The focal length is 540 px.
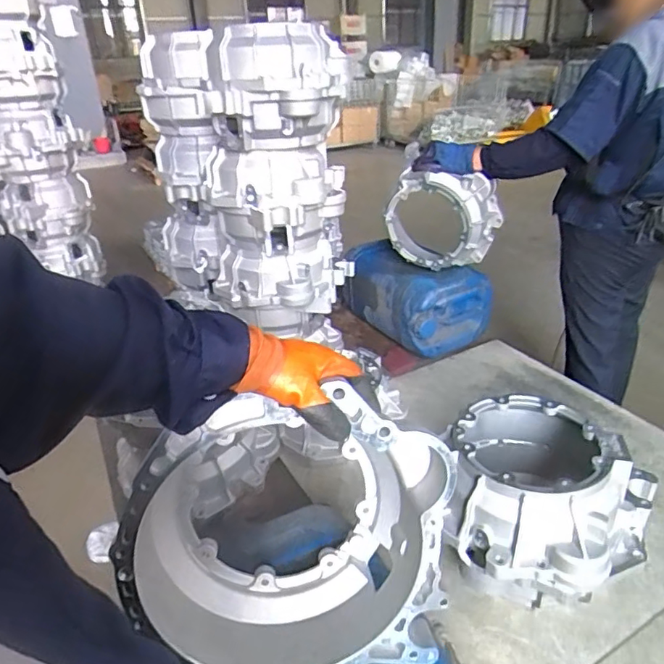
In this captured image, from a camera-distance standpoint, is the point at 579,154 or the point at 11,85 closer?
the point at 579,154

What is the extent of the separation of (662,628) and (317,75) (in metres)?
1.22

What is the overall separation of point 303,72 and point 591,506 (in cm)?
101.0

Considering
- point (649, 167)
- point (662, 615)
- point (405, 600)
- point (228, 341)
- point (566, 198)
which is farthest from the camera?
point (566, 198)

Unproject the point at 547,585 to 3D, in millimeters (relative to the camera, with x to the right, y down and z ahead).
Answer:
(320, 376, 797)

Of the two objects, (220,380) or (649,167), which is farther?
(649,167)

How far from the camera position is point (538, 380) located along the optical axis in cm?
144.9

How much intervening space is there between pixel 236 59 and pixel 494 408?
916 mm

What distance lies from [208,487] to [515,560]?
23.98 inches

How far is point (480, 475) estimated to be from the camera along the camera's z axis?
0.82m

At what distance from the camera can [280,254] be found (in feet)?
4.55

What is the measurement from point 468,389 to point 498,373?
0.354 ft

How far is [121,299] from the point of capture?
41.5cm

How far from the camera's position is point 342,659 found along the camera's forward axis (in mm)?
581

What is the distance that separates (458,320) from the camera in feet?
5.23

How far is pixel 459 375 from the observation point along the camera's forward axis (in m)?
1.51

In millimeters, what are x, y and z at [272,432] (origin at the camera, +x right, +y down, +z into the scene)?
(-140, 238, 1273)

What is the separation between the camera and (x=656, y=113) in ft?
3.63

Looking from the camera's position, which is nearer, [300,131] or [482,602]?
[482,602]

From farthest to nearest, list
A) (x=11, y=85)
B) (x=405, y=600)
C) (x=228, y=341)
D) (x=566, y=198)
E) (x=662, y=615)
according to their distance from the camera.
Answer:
1. (x=11, y=85)
2. (x=566, y=198)
3. (x=662, y=615)
4. (x=405, y=600)
5. (x=228, y=341)

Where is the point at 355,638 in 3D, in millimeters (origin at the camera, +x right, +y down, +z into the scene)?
(26, 338, 591)

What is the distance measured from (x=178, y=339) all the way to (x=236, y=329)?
0.215 feet

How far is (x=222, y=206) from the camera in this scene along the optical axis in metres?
1.31
